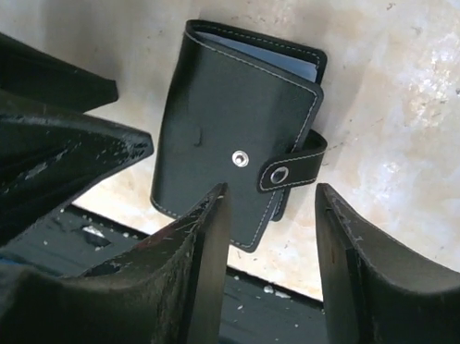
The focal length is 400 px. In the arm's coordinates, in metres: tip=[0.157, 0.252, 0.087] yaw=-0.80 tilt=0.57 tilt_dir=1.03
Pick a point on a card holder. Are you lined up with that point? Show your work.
Card holder: pixel (238, 140)
Spot straight below the gripper: (288, 150)
Offset right in the picture ≈ -0.027 m
Offset up in the picture ≈ 0.001 m
Picture right, in the arm's axes = (cos(yaw), sin(yaw)) = (cos(-0.80), sin(-0.80)) = (0.697, -0.717)
Picture up, in the arm's axes = (-sin(yaw), cos(yaw)) = (0.717, 0.697)
Move = offset right × picture right + offset up × picture up = -0.027 × (0.697, -0.717) + 0.001 × (0.717, 0.697) = (-0.018, 0.020) m
Target = tip + move = (0.157, 0.252) + (-0.018, 0.020) = (0.139, 0.272) m
Length of the move = √((-0.018)² + 0.020²) = 0.027 m
Lined up (within 0.02 m)? 0.027 ≥ 0.02, so no
